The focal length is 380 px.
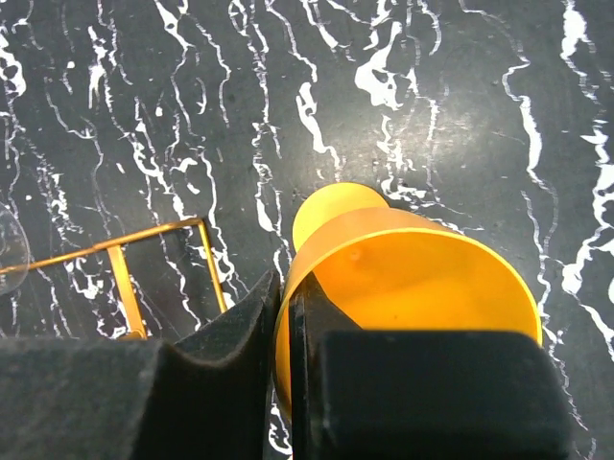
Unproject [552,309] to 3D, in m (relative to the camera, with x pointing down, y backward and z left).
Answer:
(0.053, -0.264, -0.173)

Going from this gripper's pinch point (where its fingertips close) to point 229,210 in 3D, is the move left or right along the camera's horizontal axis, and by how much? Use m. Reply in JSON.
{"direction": "left", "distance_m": 0.054}

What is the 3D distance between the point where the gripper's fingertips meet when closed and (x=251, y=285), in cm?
16.5

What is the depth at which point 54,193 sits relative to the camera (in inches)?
13.16

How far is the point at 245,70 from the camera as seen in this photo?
284 millimetres

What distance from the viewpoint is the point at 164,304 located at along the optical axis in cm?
32.7

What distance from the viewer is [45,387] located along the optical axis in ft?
0.10

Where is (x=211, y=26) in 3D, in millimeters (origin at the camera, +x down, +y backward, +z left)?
(-158, -284, 73)

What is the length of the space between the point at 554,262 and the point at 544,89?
0.382ft

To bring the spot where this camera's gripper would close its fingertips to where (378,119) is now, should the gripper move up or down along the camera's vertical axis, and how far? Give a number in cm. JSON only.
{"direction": "up", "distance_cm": 9.9}

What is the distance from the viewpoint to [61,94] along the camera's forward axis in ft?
1.04

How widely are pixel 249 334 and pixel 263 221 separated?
0.22 meters

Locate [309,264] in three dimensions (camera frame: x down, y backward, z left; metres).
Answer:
(0.009, -0.113, -0.001)

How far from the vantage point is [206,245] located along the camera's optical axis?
1.015 feet

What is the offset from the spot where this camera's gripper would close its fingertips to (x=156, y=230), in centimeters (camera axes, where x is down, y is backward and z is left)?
(-1.9, -11.7, 9.9)

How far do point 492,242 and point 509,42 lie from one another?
0.439 feet

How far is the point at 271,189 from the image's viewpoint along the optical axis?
29.3cm

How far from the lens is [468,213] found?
0.873 feet

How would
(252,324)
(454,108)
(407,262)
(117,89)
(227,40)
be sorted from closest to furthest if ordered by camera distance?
(252,324)
(407,262)
(454,108)
(227,40)
(117,89)

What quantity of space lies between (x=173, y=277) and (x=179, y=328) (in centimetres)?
4.6

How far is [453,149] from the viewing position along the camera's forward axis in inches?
10.32

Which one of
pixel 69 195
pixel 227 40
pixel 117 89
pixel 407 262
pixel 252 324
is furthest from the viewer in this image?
pixel 69 195

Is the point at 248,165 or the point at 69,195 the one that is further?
the point at 69,195

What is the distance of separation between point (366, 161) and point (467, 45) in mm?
101

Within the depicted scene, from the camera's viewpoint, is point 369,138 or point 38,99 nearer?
point 369,138

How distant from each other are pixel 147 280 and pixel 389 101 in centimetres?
24.7

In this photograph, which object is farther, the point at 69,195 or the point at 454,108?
the point at 69,195
